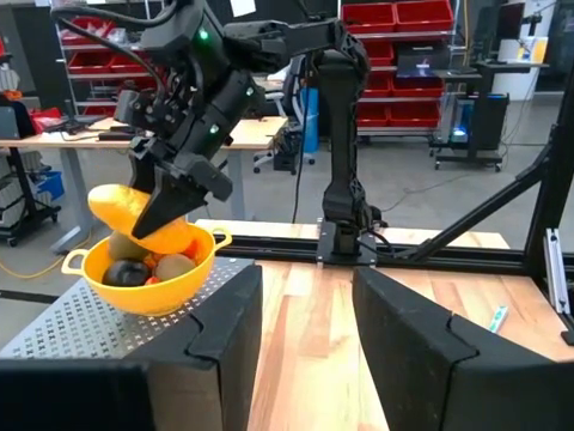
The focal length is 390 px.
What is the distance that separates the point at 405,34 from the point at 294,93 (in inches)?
58.28

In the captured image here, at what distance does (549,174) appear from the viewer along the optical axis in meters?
0.695

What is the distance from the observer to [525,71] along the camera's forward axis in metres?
3.459

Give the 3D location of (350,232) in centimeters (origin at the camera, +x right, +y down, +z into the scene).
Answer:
(13.1, 3.6, 80.6)

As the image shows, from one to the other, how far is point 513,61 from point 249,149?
290.9 cm

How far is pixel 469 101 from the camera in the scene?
12.923 ft

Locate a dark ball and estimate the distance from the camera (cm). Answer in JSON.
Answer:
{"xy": [123, 274], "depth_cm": 42.5}

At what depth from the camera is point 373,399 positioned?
1.712ft

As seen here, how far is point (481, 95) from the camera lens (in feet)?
12.019

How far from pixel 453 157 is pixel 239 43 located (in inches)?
164.52

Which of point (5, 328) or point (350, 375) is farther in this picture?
point (5, 328)

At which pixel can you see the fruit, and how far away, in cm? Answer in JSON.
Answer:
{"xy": [116, 206], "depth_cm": 38.1}

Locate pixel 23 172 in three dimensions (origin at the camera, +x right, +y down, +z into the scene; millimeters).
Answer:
(-1941, -312, 2763)

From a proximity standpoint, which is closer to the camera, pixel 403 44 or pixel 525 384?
pixel 525 384

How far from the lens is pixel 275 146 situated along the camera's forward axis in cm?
218.2

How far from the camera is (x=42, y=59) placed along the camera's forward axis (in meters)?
4.935

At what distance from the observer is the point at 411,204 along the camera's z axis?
3.239 metres

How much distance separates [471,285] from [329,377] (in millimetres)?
369
